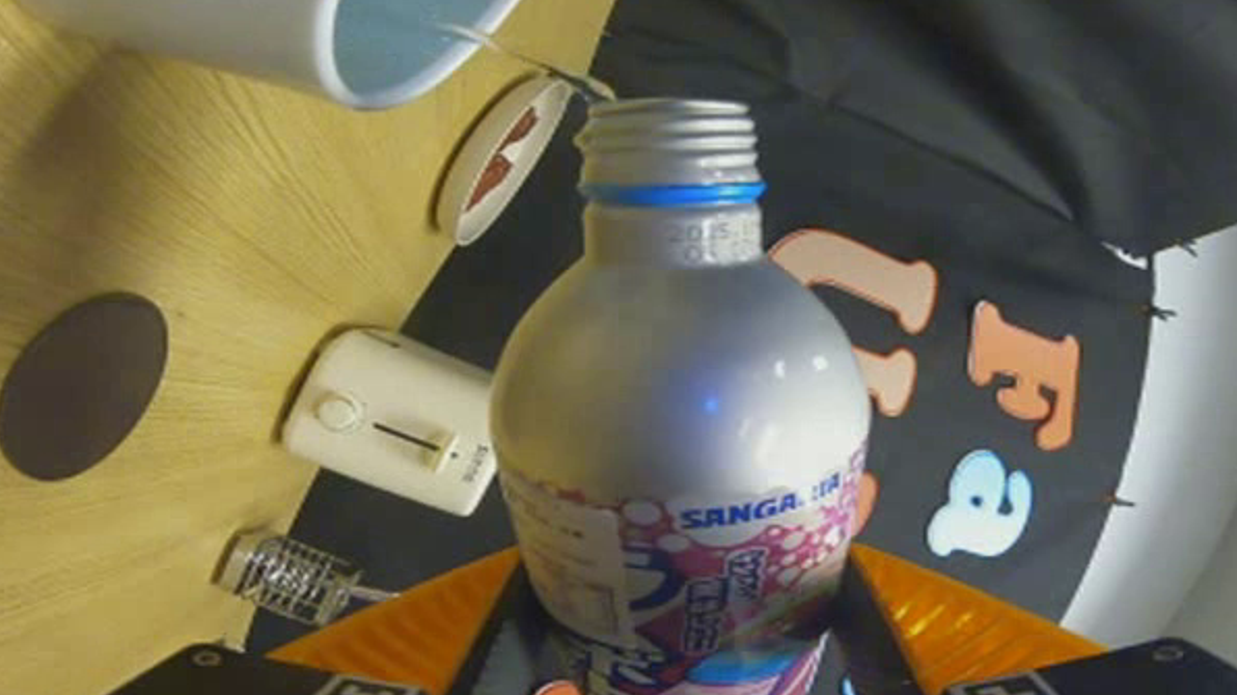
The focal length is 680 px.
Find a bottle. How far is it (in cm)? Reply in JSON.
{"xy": [683, 418], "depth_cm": 9.3}
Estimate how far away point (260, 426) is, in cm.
42.5
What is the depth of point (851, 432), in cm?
10.4
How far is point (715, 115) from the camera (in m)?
0.10
